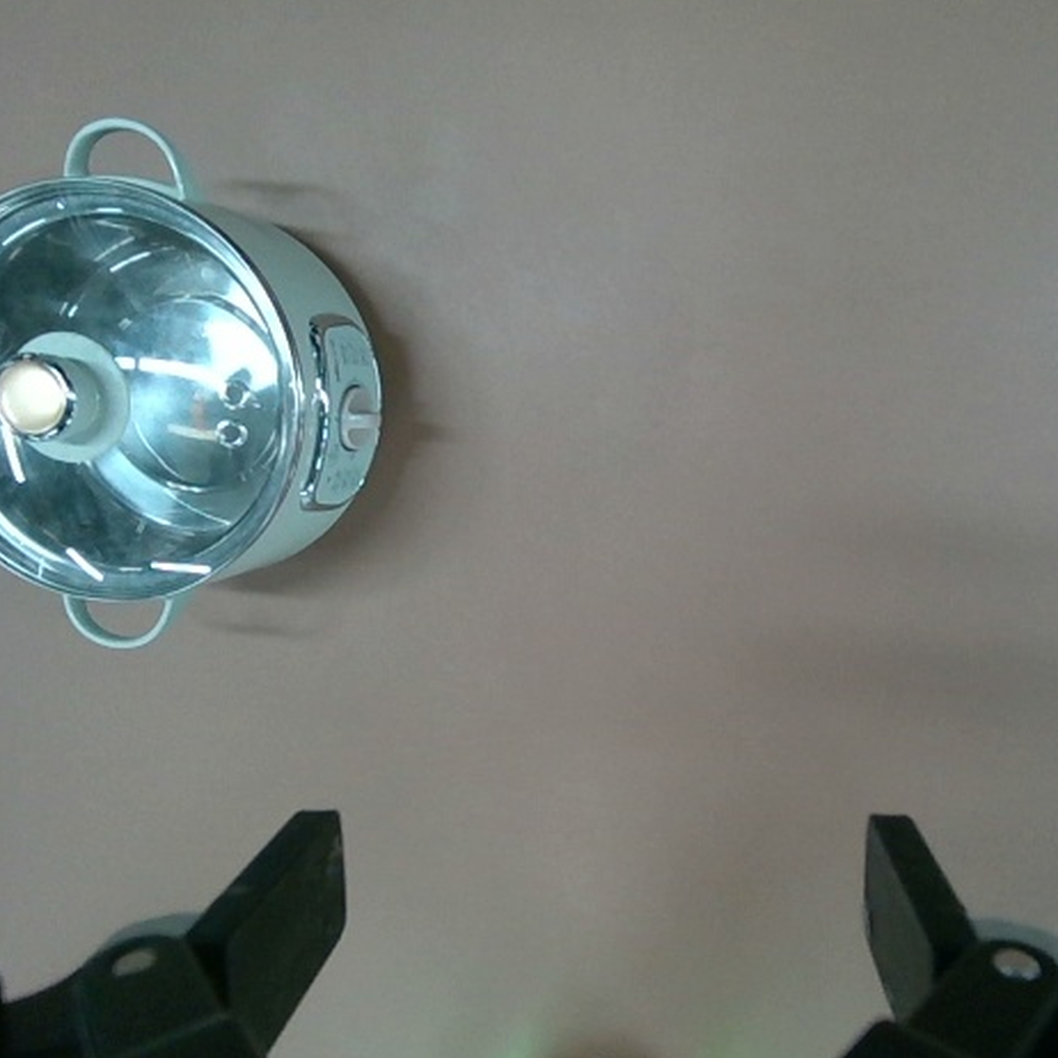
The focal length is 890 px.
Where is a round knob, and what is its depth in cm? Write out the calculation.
Pixel: (35, 392)
Edge pixels: (4, 368), (61, 425)
Size in pixels = sqrt((61 - 4)^2 + (425 - 368)^2) = 81 px
Actual size ≈ 3.9 cm
Depth = focal length * actual size / size in pixels = 890 * 3.9 / 81 = 42.9 cm
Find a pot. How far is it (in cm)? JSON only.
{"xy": [152, 404], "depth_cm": 58.0}
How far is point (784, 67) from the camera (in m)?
0.584
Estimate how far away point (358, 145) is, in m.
0.609
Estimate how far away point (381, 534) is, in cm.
64.9
